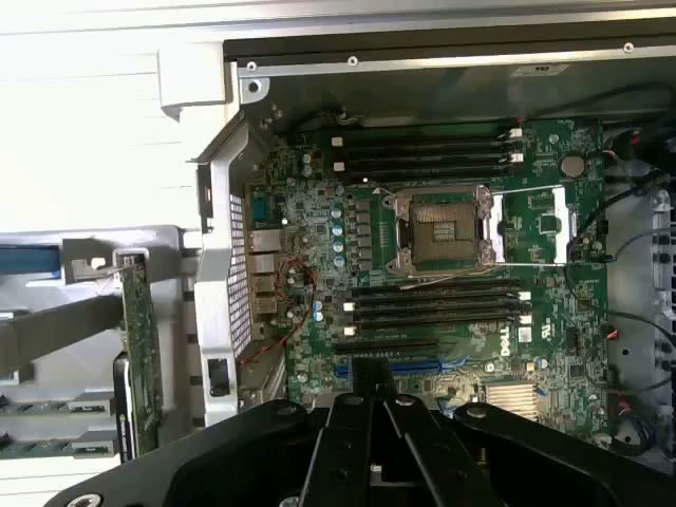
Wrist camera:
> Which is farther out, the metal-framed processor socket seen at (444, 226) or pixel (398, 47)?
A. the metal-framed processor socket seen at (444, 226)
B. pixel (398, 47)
A
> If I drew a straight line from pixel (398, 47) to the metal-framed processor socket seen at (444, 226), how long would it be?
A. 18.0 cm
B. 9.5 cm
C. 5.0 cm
A
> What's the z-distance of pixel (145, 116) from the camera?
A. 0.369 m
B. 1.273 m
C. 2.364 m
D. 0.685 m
A
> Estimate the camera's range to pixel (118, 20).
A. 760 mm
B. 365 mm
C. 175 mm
B
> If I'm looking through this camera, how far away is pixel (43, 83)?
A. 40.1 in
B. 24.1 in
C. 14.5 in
C
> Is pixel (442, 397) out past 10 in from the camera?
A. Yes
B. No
A
